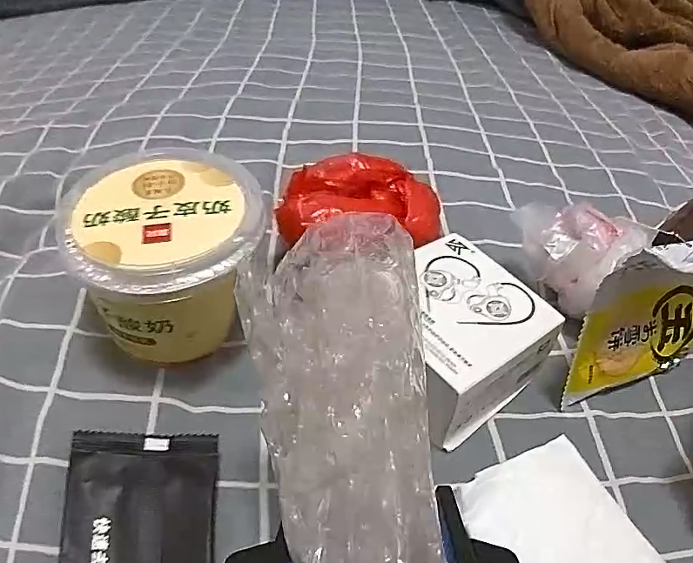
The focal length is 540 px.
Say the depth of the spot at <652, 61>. 542 mm
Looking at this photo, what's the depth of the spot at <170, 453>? 187 mm
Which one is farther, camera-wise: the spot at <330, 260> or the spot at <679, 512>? the spot at <679, 512>
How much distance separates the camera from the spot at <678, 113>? 548 mm
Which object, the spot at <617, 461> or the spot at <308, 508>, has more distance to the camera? the spot at <617, 461>
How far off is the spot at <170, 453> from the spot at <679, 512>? 217 mm
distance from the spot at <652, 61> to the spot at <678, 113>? 72 mm
